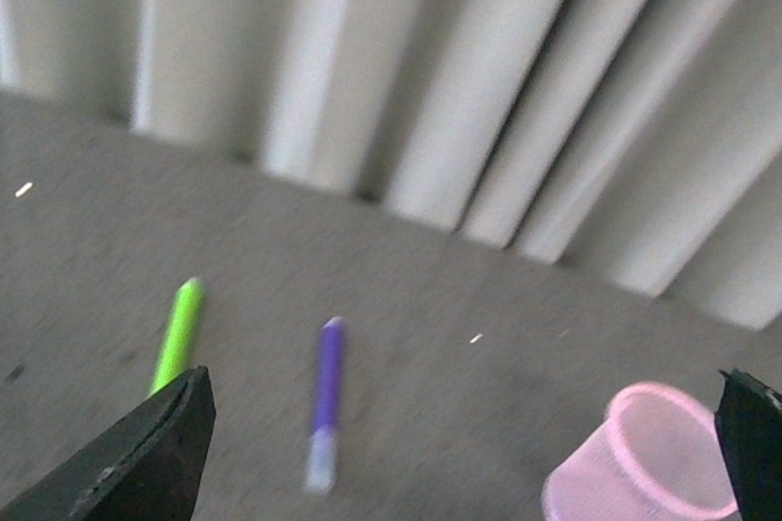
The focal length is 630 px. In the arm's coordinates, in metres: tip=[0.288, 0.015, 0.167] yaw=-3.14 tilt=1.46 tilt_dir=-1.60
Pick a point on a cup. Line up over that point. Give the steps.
Cup: pixel (647, 479)
Spot straight below the gripper: below the image
Offset right in the image ≈ 0.191 m
Offset up in the image ≈ 0.142 m
Image right, in the arm's axes = (cos(yaw), sin(yaw)) = (cos(-3.14), sin(-3.14)) = (-1.000, -0.002)
Image up, in the arm's axes = (-sin(yaw), cos(yaw)) = (0.002, -1.000)
Move = offset right × image right + offset up × image up = 0.191 × (-1.000, -0.002) + 0.142 × (0.002, -1.000) = (-0.191, -0.142) m
Target = tip + move = (0.288, 0.015) + (-0.191, -0.142) = (0.097, -0.127) m
Length of the move = √((-0.191)² + (-0.142)²) = 0.238 m
Lined up before moving (within 0.02 m)? 0.238 ≥ 0.02, so no
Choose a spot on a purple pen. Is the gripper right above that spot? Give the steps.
Purple pen: pixel (320, 468)
Spot straight below the gripper: below the image
Offset right in the image ≈ 0.020 m
Offset up in the image ≈ 0.169 m
Image right, in the arm's axes = (cos(yaw), sin(yaw)) = (cos(-3.14), sin(-3.14)) = (-1.000, -0.002)
Image up, in the arm's axes = (-sin(yaw), cos(yaw)) = (0.002, -1.000)
Move = offset right × image right + offset up × image up = 0.020 × (-1.000, -0.002) + 0.169 × (0.002, -1.000) = (-0.020, -0.169) m
Target = tip + move = (0.288, 0.015) + (-0.020, -0.169) = (0.268, -0.154) m
Length of the move = √((-0.020)² + (-0.169)²) = 0.170 m
Lined up (within 0.02 m)? 0.170 ≥ 0.02, so no
